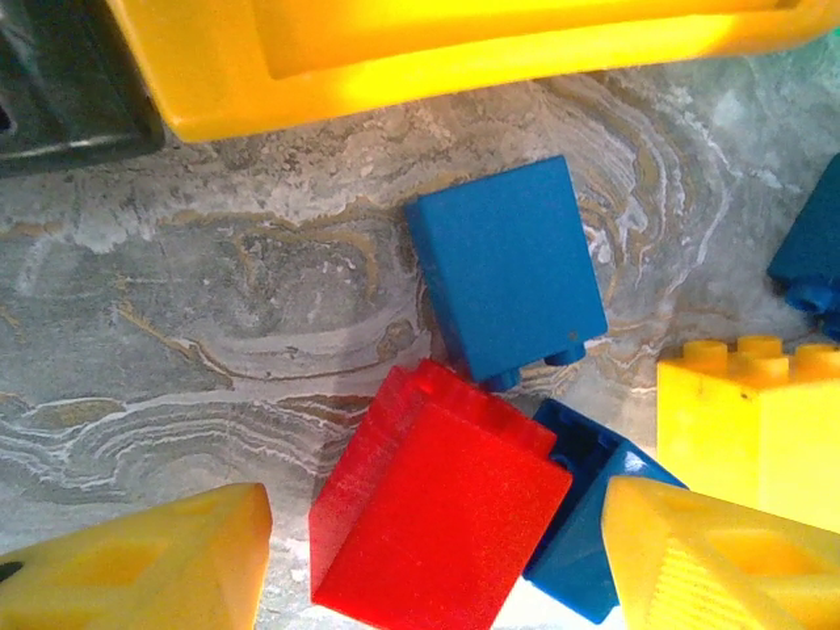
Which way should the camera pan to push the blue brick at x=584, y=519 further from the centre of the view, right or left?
Left
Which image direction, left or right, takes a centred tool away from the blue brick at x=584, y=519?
Left
